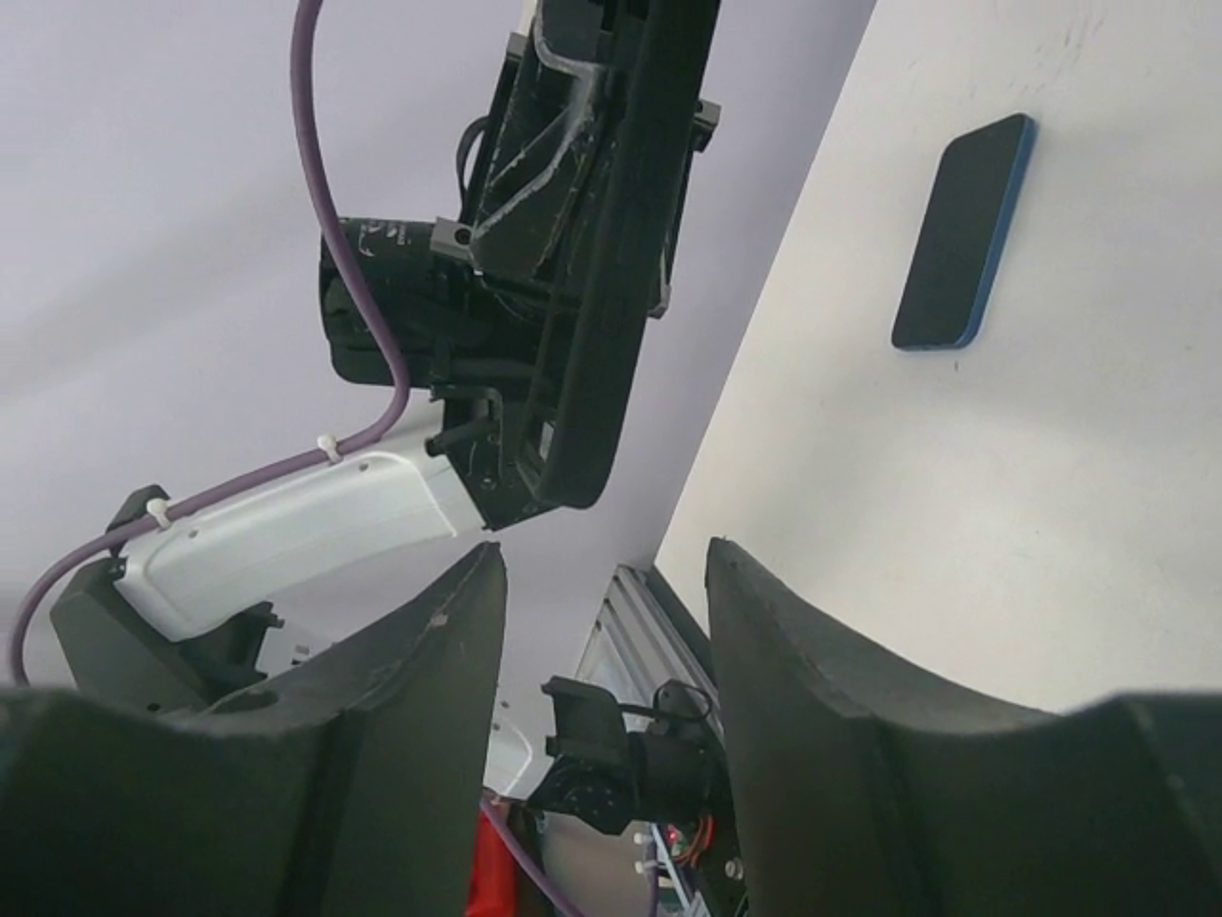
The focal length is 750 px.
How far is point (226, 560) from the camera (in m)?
0.361
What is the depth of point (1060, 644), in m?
0.342
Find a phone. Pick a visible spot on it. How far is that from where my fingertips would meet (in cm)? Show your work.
Where the fingertips would meet: at (605, 556), depth ≈ 14.9 cm
Phone: at (982, 167), depth ≈ 46.3 cm
Ahead = object depth − fingertip depth = 46.3 − 14.9 = 31.4 cm
Right of the fingertips ≈ 23.3 cm
Down from the fingertips ≈ -20.6 cm
Distance = √(ahead² + right² + down²) = √(31.4² + 23.3² + (-20.6)²) = 44.2 cm
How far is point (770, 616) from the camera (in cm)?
10.1
